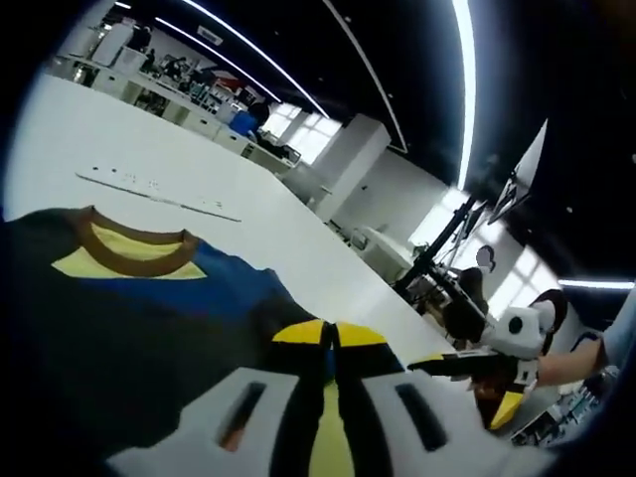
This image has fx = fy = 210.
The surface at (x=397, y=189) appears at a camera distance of 15.4 ft.
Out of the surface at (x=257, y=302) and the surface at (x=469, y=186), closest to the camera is the surface at (x=257, y=302).
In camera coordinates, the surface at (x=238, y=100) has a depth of 12.7 ft.
